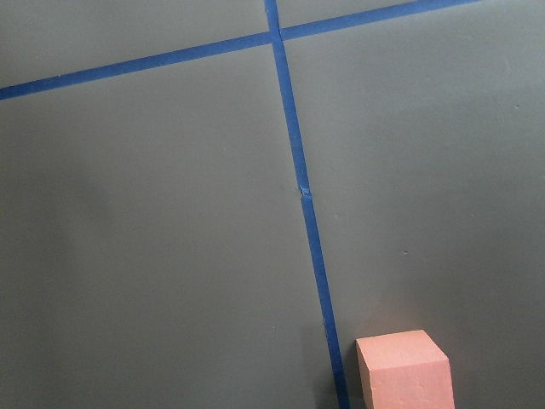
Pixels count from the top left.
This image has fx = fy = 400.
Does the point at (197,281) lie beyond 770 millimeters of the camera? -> nope
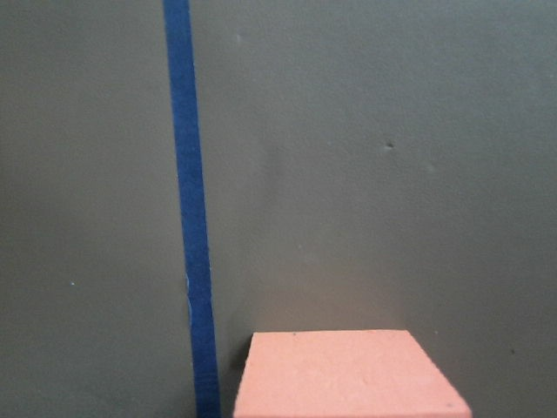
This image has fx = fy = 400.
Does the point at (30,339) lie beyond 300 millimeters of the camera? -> nope
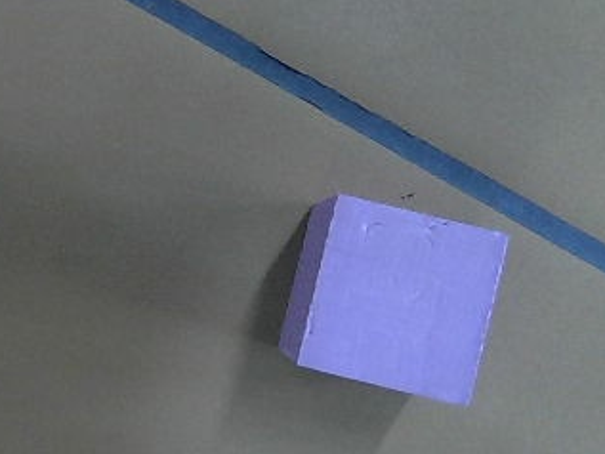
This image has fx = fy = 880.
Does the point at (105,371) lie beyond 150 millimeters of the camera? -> yep
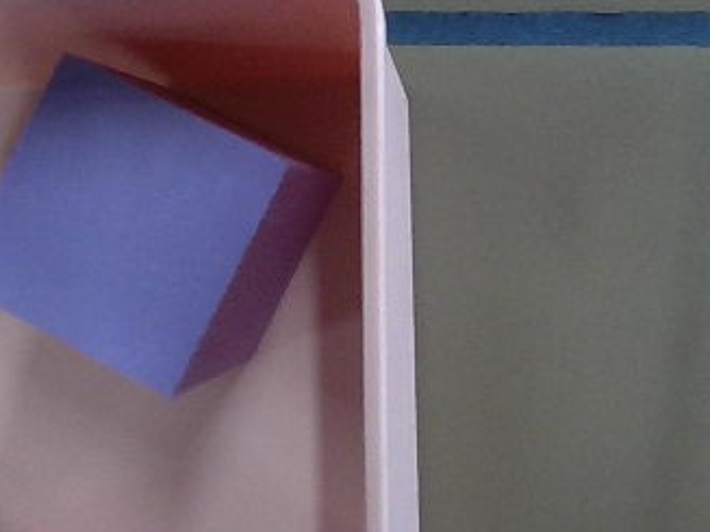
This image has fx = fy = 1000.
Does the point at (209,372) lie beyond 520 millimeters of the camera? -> nope
